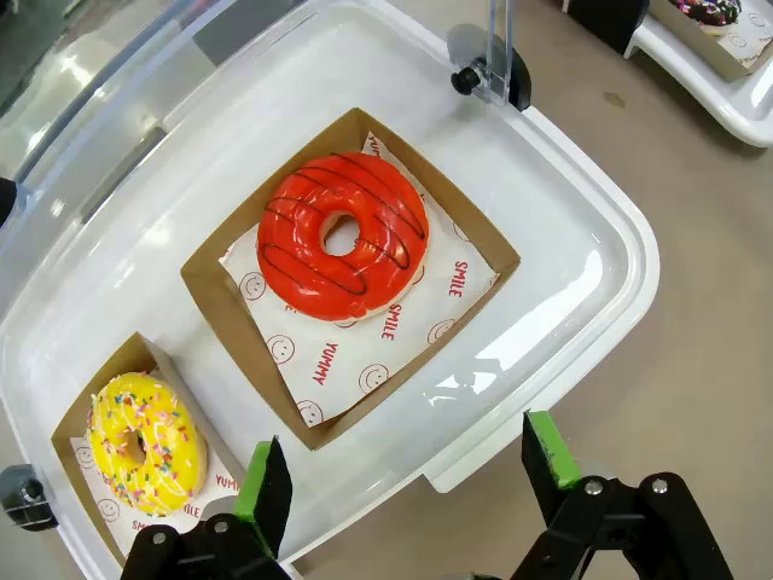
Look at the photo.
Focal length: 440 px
Does the red-iced donut at (329, 286) surpass 4.1 cm in width?
A. No
B. Yes
B. Yes
